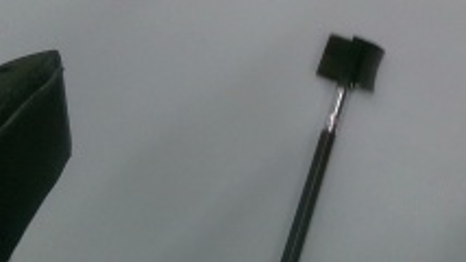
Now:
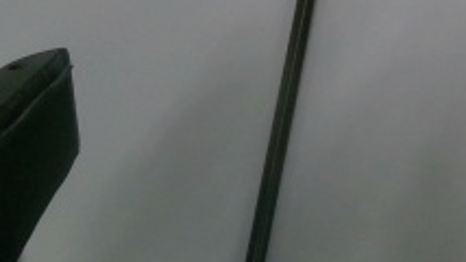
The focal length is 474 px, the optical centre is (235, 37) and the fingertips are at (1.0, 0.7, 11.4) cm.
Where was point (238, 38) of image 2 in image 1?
[256, 189]
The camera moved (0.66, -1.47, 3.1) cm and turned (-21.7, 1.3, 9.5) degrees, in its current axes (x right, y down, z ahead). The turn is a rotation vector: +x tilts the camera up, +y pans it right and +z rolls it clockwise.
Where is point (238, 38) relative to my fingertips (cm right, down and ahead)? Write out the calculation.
Same point in image 1: (256, 189)
Lens distortion: small
Corrected for the turn = (256, 189) rotated by (21.7, -1.3, -9.5) degrees = (254, 1)
Disparity in y = 1 − 38 = -37 px
Pixels from centre = 1 − 37 = -36 px
Depth = (focal length × move down − pixels from centre × move ahead) / disparity = (474 × (-1.47) − (-36) × 3.1) / (-37) = (-696.78 − (-111.6)) / (-37) = -585.18 / (-37) = 15.8 cm
Right of the camera = (x − centre x) × depth / focal length = (238 − 235) × 15.8 / 474 = 0.1 cm
Down from the camera = (y − centre y) × depth / focal length = (38 − 37) × 15.8 / 474 = 0.0 cm
Offset = (right, down, depth) − fingertips = (0.1, 0.0, 15.8) − (1.0, 0.7, 11.4) = (-0.9, -0.7, 4.4) cm
Between the fingers? no
